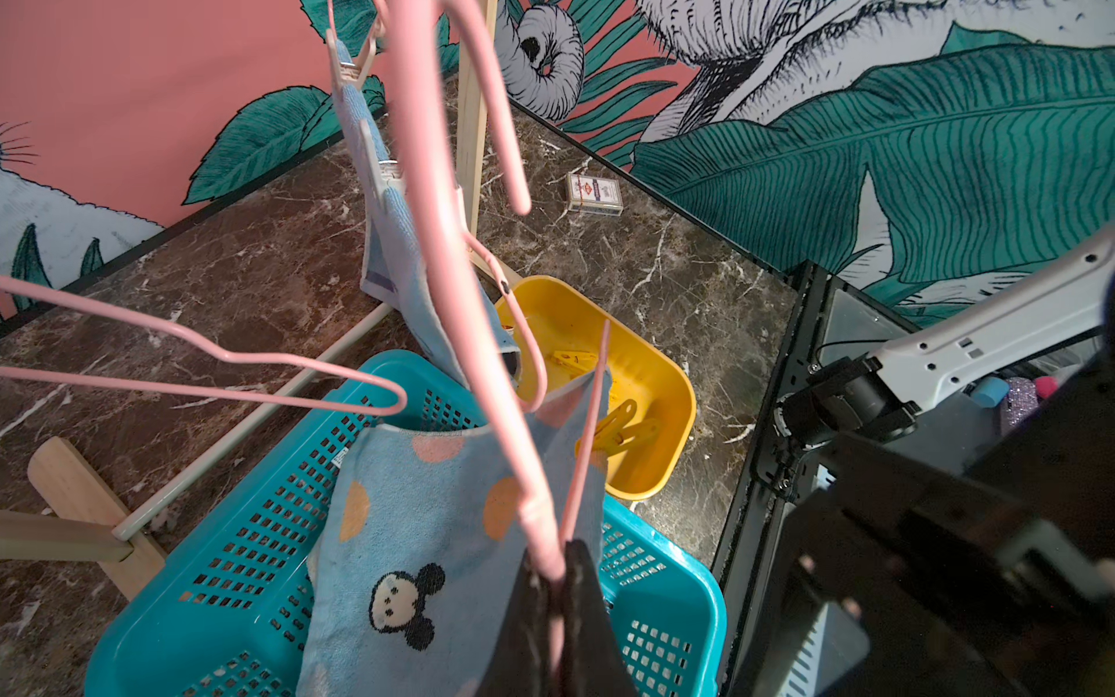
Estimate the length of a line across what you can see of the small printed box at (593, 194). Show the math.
Actual span ≈ 8.7 cm
Edges: (568, 192), (620, 197)
Span in pixels = √((620 − 568)² + (197 − 192)²) = 52 px
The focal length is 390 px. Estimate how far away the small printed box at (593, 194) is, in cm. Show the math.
Depth = focal length × actual span / span in pixels = 390 × 8.7 / 52 = 65.2 cm
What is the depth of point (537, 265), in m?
0.552
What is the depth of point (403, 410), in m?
0.364
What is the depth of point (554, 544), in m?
0.077
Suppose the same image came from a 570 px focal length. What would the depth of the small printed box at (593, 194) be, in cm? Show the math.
Depth = focal length × actual span / span in pixels = 570 × 8.7 / 52 = 95.4 cm
